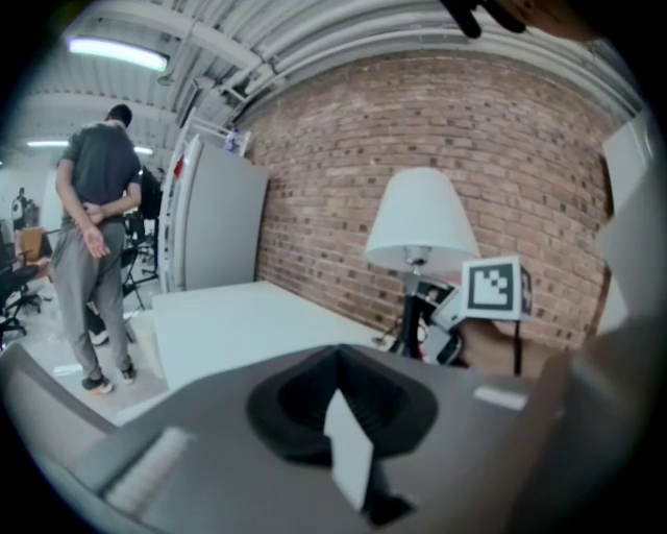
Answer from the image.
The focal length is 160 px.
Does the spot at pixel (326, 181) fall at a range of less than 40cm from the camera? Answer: no
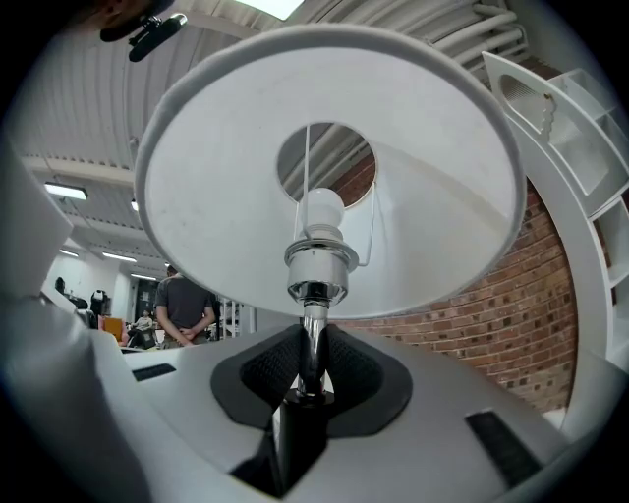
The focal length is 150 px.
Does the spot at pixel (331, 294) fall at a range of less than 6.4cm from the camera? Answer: no
